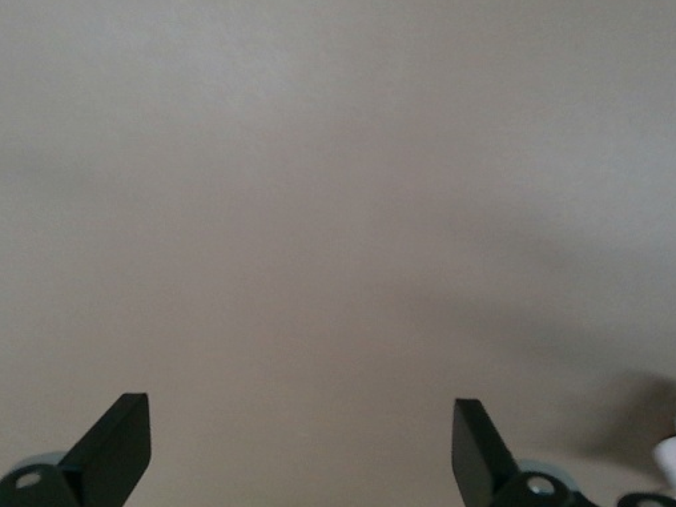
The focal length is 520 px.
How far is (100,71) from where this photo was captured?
20.93 inches

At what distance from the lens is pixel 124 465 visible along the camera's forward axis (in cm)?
13.6

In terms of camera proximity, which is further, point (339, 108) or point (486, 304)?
point (486, 304)

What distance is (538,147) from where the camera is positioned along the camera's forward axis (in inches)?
20.36

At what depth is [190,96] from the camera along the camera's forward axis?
0.53 metres

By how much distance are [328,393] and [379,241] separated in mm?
186

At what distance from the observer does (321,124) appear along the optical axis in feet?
1.73

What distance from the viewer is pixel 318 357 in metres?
0.59

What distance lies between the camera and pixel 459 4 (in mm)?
492

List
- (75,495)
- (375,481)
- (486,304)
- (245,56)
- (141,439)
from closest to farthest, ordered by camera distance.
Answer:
(75,495), (141,439), (245,56), (486,304), (375,481)

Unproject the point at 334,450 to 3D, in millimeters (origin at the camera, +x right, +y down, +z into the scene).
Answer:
(-4, 230, 610)

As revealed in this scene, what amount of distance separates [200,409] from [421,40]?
47.7 centimetres

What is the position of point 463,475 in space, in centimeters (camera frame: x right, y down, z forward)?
(3.4, 5.9, 14.0)

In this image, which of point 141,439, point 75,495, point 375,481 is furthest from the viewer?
point 375,481

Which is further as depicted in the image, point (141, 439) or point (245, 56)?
point (245, 56)

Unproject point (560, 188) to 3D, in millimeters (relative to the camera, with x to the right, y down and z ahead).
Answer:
(228, -67, 525)

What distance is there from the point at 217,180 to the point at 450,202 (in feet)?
0.81

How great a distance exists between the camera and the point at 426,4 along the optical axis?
49.5cm

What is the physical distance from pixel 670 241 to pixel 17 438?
78.6cm

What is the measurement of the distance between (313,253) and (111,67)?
0.950 feet

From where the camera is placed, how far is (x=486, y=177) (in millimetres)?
528

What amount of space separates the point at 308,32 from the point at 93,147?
0.26 metres

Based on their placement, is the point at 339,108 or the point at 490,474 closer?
the point at 490,474
